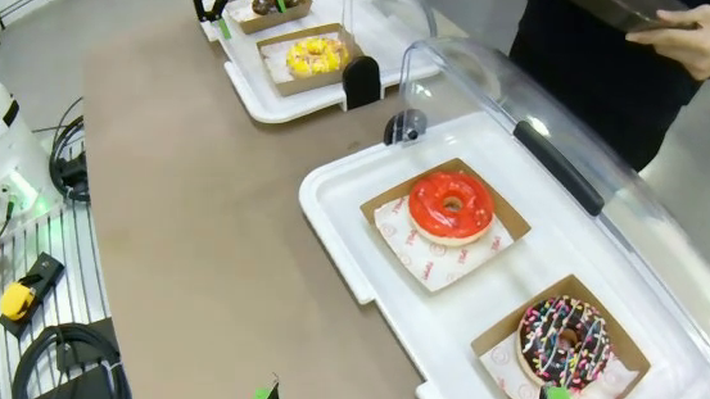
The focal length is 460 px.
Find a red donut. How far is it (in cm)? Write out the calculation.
Pixel: (448, 204)
Edge pixels: (410, 209), (493, 209)
Apparent size = 493 - 410 = 83 px
Actual size ~ 9.1 cm
Distance = focal length * actual size / apparent size = 460 * 9.1 / 83 = 50.4 cm
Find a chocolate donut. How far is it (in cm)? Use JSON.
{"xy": [562, 343], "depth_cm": 41.7}
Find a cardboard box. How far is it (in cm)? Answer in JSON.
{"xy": [298, 85], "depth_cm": 62.0}
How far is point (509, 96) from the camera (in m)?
0.373
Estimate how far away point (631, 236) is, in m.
0.299
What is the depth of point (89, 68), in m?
0.689
